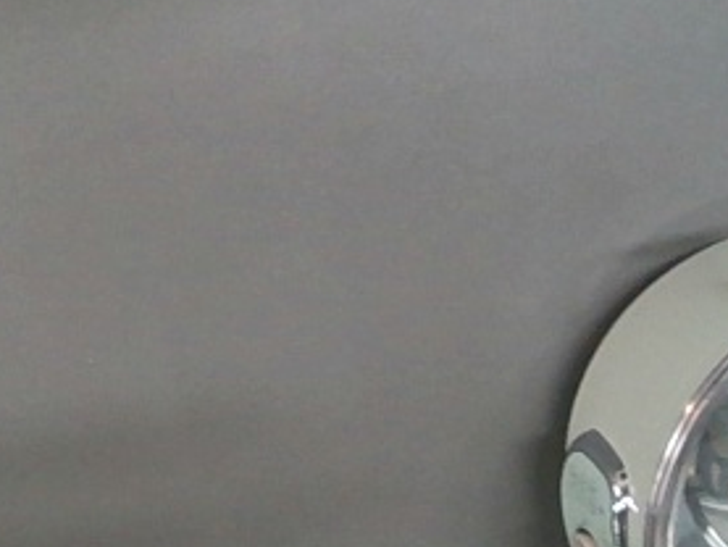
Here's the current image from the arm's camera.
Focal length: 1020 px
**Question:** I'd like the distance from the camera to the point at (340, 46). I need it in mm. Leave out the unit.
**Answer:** 544

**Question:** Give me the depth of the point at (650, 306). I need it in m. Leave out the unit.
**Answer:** 0.538

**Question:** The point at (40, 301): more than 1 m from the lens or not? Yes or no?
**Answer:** no

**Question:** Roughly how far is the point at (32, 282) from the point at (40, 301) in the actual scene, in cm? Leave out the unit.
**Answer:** 1.1

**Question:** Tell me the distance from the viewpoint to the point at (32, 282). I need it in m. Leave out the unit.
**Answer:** 0.546

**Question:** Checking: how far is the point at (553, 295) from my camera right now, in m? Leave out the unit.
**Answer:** 0.578

